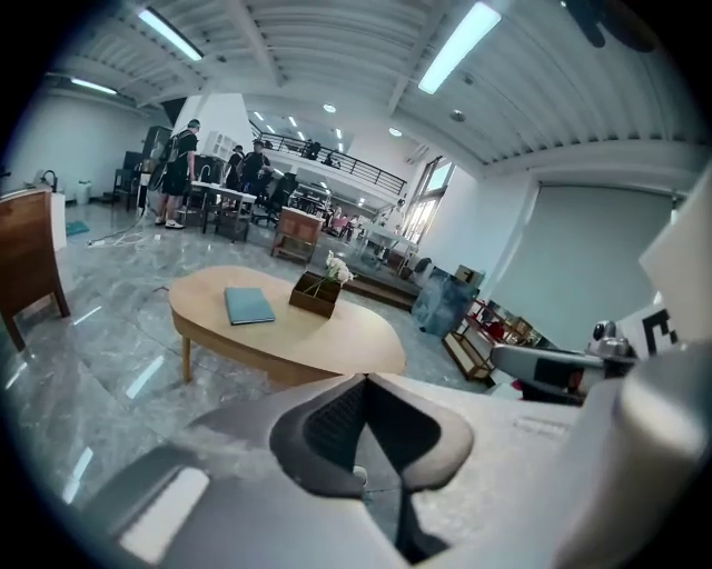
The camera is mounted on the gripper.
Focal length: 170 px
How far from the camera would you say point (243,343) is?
41.2 centimetres
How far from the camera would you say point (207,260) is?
147.2 centimetres
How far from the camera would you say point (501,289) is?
173.7 centimetres
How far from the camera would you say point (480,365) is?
139.5 centimetres
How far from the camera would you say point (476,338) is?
175.0 centimetres
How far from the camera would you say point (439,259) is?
297.2 centimetres
